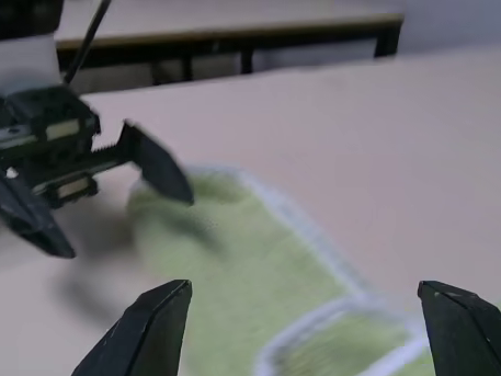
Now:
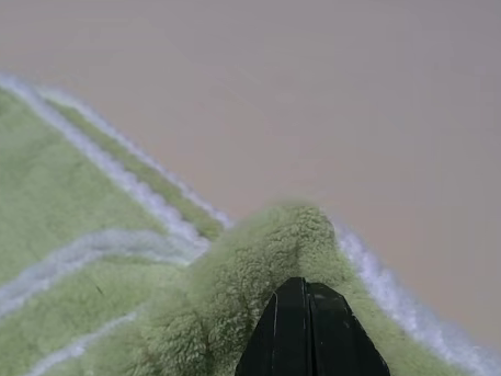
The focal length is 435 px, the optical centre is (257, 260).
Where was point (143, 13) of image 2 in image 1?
[316, 132]
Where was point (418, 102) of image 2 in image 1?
out of view
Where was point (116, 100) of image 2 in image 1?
[302, 200]
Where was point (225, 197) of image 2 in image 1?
[386, 293]
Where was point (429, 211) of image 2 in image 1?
out of view
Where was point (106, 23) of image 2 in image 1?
[289, 135]
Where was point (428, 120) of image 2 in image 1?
out of view
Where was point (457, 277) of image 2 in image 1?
out of view
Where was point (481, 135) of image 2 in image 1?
out of view
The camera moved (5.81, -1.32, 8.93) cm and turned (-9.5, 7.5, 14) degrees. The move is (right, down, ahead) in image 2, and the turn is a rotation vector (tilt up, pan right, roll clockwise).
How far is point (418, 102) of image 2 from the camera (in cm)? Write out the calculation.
In image 1: out of view, so can't triangulate
Depth ≈ 24.8 cm
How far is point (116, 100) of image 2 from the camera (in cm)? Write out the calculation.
In image 1: (302, 200)
Lens distortion: small
Corrected for the turn = (302, 200) rotated by (9.5, -7.5, -14) degrees = (221, 122)
Parallax in x = 221 - 116 = 105 px
Pixels from centre = 221 - 257 = -36 px
Depth = (focal length × move right - pixels from centre × move ahead) / parallax = (435 × 5.81 - (-36) × 8.93) / 105 = (2527.35 - (-321.48)) / 105 = 2848.83 / 105 = 27.1 cm
